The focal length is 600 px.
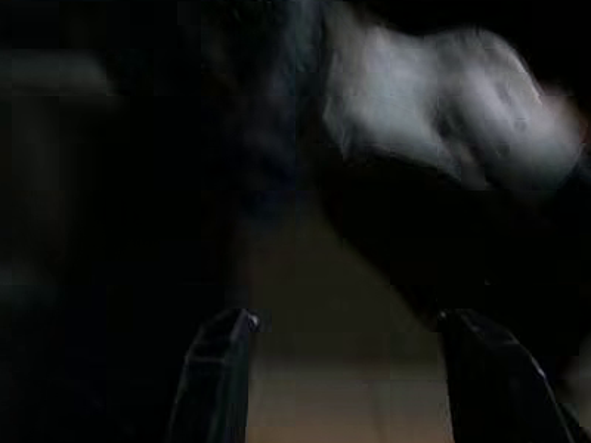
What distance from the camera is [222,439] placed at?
2.78 inches

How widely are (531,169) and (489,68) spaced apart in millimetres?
45

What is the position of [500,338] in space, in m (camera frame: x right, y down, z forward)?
(0.030, 0.017, 0.086)

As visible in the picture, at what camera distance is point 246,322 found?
0.310ft

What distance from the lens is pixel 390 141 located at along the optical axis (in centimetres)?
26.7

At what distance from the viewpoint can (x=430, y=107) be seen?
263 mm

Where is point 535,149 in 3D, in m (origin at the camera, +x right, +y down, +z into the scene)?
(0.097, -0.029, 0.243)

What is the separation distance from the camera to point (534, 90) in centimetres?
25.0

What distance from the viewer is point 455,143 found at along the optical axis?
261mm

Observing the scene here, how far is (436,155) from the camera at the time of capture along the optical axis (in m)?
0.266

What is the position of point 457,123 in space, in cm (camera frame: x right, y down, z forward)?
(6.9, -4.2, 25.8)

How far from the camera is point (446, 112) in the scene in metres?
0.260

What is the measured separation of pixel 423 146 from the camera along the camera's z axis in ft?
0.872
